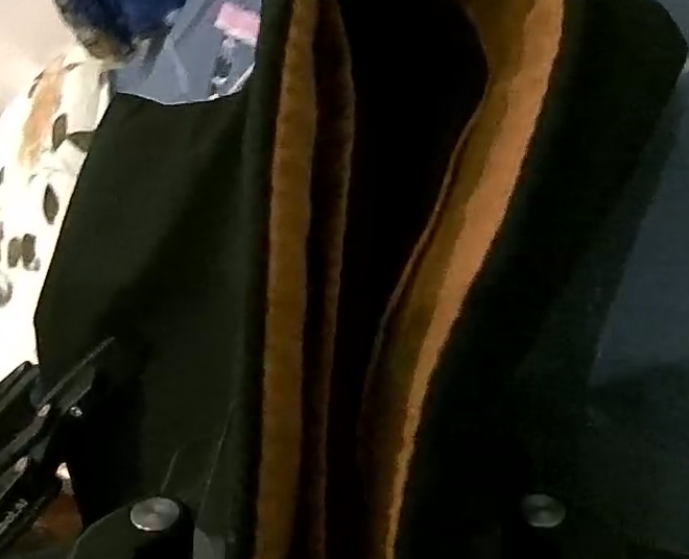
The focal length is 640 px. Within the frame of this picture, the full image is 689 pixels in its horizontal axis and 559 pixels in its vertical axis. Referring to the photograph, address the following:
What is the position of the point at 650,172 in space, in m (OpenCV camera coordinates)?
(0.066, -0.022, 0.126)

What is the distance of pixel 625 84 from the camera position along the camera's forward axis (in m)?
0.122

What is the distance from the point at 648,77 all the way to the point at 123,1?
1.639ft

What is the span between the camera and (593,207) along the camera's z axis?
13.2 centimetres

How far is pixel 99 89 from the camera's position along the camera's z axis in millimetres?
786

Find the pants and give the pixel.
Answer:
[177, 249]

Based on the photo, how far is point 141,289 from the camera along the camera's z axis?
250mm

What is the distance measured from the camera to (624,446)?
0.124 m

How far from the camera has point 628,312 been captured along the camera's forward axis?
0.420ft

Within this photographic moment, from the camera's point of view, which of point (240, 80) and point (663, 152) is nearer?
point (663, 152)

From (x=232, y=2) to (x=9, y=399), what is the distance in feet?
0.966

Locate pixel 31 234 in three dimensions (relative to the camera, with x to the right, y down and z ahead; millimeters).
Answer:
(-422, -55, 798)

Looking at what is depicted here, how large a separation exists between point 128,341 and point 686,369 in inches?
8.30

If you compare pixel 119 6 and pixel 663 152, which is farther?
pixel 119 6

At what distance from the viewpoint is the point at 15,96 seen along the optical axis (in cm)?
101.1

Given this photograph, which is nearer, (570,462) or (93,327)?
(570,462)

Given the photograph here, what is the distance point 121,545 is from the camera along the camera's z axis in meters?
0.075
